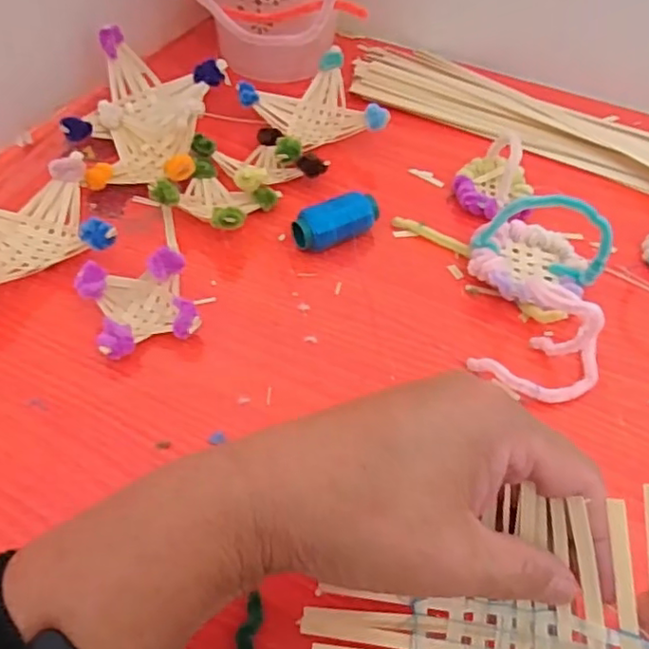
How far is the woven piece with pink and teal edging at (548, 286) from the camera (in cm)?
34.8
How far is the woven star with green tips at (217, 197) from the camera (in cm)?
39.1
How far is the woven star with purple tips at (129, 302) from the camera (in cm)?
33.4
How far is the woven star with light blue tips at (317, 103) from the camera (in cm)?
44.4
